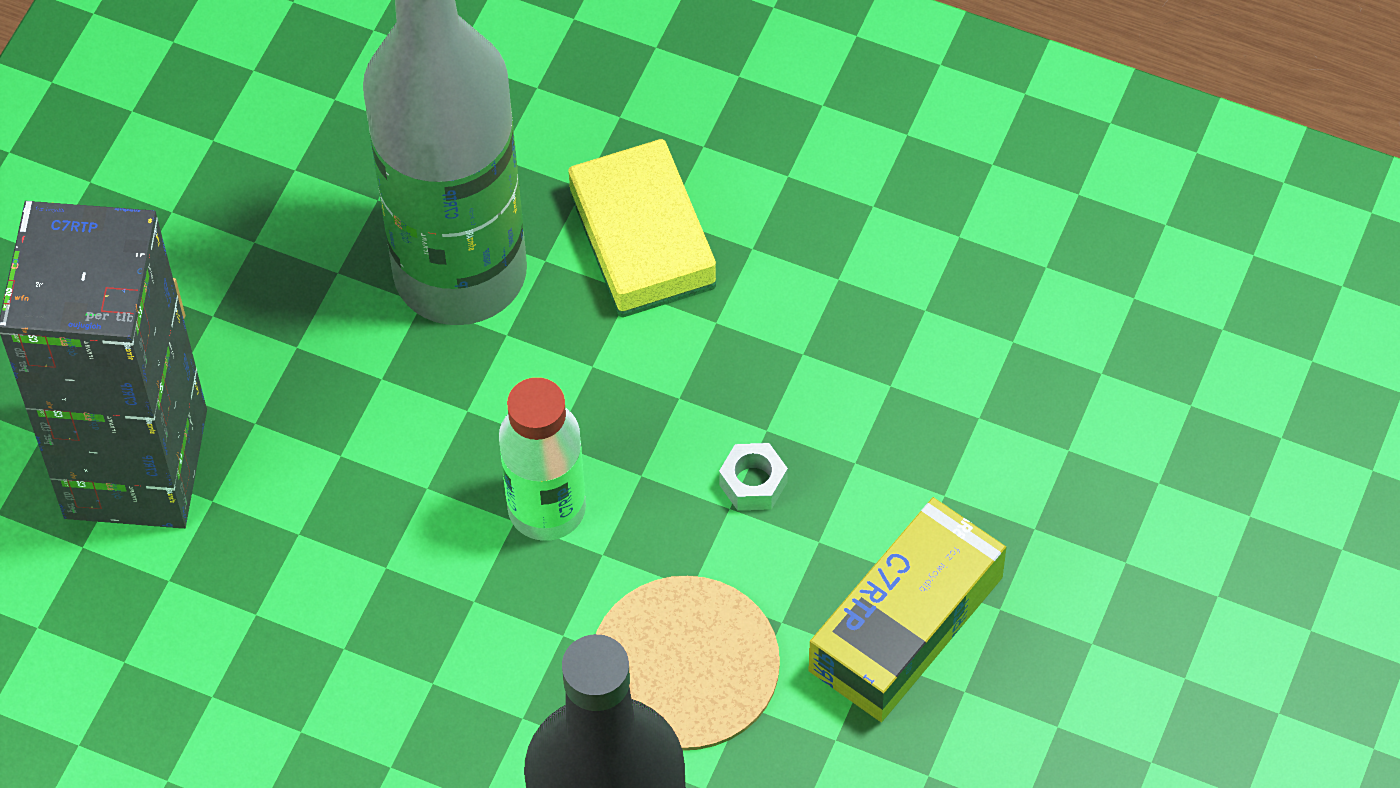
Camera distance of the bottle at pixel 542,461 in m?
It's 2.00m away.
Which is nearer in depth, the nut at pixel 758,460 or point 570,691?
Closer: point 570,691
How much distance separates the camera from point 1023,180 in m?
2.18m, roughly.
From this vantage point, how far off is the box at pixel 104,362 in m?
About 1.92m.
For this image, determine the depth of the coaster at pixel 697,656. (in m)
Looks like 2.03m.
